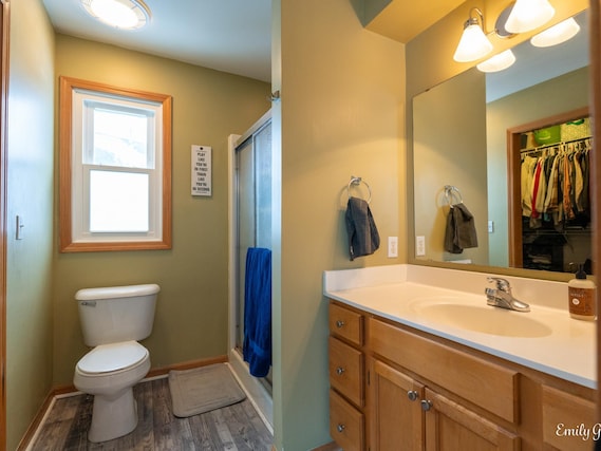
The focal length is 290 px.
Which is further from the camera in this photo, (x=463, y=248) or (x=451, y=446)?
(x=463, y=248)

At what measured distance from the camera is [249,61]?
246 cm

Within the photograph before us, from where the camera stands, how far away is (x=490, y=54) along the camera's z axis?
4.37 ft

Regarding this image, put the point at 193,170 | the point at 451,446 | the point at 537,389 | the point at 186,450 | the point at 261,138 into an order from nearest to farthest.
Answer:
the point at 537,389 → the point at 451,446 → the point at 186,450 → the point at 261,138 → the point at 193,170

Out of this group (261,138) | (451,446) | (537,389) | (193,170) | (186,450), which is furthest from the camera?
(193,170)

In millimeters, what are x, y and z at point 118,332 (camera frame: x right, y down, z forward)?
(-1248, 736, 2087)

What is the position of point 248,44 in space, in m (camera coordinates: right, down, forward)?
(-0.38, -1.36, 2.23)

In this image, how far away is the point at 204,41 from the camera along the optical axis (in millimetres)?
2209

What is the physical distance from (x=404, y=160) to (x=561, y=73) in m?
0.77

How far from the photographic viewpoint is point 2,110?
1.27 m

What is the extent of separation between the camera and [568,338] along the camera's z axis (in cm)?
82

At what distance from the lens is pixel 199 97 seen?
2.55m

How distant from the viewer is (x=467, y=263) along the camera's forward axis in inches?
57.0

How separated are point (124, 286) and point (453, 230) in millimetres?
2302

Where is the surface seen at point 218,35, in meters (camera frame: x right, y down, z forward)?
(-0.58, -1.36, 2.13)

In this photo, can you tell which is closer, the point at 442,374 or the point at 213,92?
the point at 442,374

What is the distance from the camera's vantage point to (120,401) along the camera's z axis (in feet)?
5.83

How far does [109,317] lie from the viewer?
6.76 ft

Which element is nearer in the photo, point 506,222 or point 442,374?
point 442,374

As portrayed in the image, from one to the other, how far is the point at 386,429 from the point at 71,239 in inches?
91.6

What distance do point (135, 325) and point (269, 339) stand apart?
1087 mm

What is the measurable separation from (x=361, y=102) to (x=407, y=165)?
45cm

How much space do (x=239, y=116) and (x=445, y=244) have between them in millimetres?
2054
